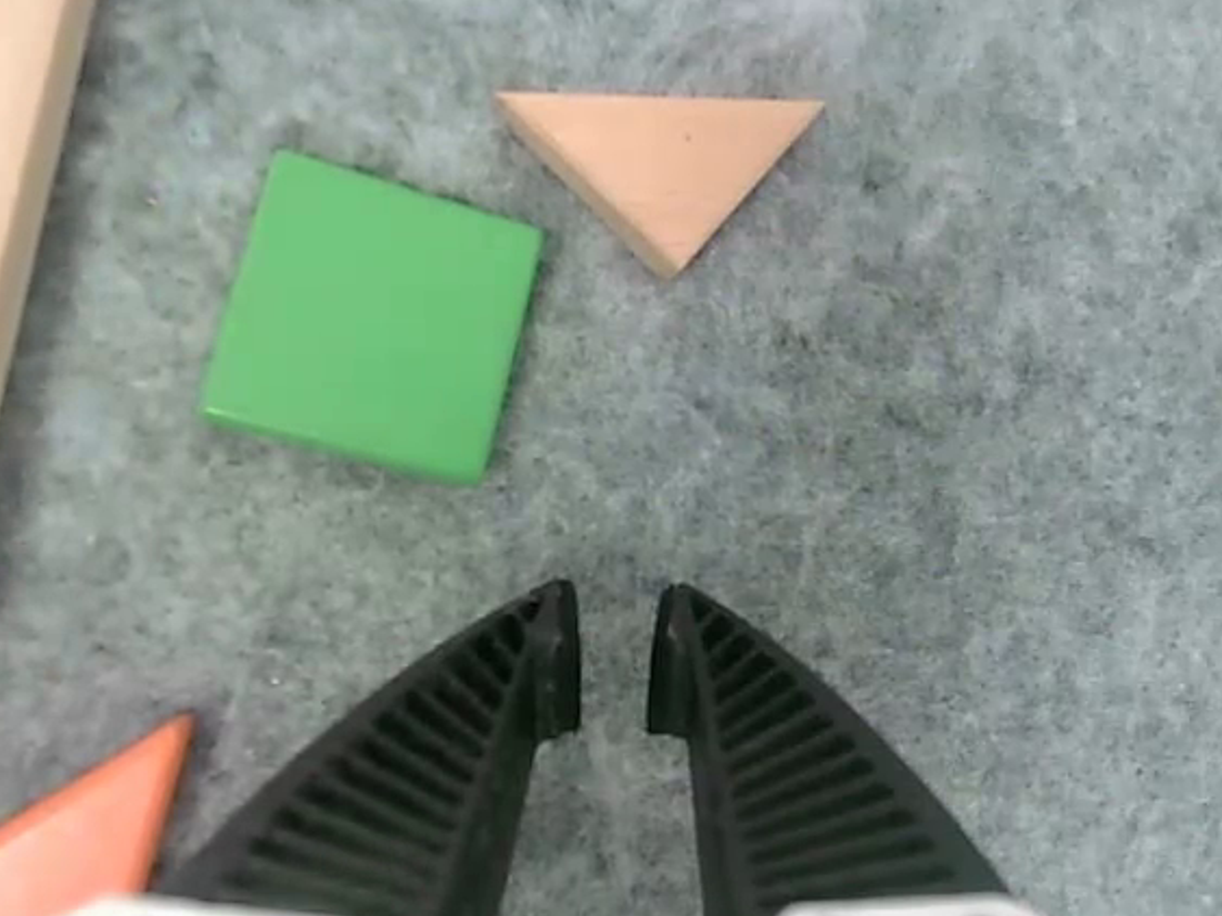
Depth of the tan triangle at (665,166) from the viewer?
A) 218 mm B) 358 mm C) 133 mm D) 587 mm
C) 133 mm
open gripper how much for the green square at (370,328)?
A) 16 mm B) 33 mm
B) 33 mm
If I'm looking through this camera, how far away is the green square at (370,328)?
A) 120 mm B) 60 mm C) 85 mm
A) 120 mm
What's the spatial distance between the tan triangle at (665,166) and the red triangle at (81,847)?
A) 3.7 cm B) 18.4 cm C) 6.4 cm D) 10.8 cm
D) 10.8 cm
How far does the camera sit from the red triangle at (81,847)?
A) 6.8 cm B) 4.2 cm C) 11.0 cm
C) 11.0 cm
